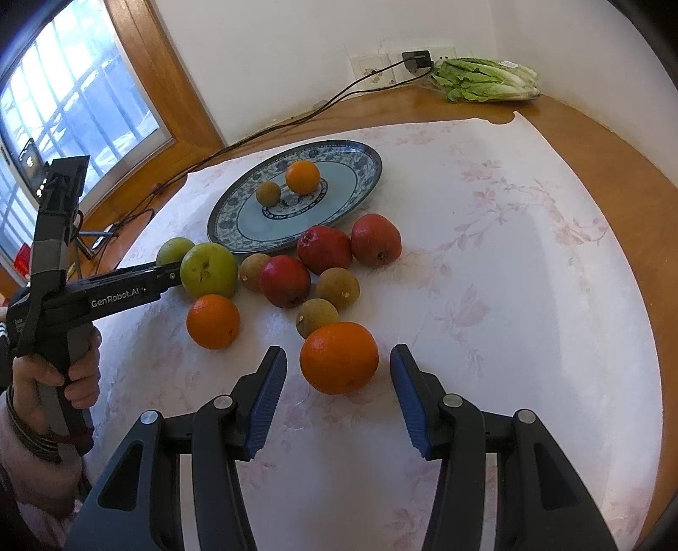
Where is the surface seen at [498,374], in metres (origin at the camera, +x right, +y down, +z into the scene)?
(0.078, 0.044, 0.106)

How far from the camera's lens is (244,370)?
0.150 meters

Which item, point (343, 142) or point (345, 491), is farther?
point (343, 142)

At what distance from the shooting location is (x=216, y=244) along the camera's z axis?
0.570 ft

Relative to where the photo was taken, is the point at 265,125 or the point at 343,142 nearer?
the point at 343,142

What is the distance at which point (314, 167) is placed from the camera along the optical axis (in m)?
0.220

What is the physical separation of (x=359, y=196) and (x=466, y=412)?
0.581 ft

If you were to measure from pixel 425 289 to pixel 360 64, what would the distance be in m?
0.542

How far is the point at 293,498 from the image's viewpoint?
0.098 m

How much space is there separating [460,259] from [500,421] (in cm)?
10.7

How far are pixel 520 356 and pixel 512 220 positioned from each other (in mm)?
98

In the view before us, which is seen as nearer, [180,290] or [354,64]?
[180,290]

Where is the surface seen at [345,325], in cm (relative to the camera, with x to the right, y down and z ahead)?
(0.3, 1.8, 11.7)

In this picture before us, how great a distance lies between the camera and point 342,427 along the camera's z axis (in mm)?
116

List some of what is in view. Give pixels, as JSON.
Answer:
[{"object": "glazed patterned plate", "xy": [360, 187]}]

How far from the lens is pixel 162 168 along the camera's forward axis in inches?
18.17

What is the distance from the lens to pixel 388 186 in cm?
21.3

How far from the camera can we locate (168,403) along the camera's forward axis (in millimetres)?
148
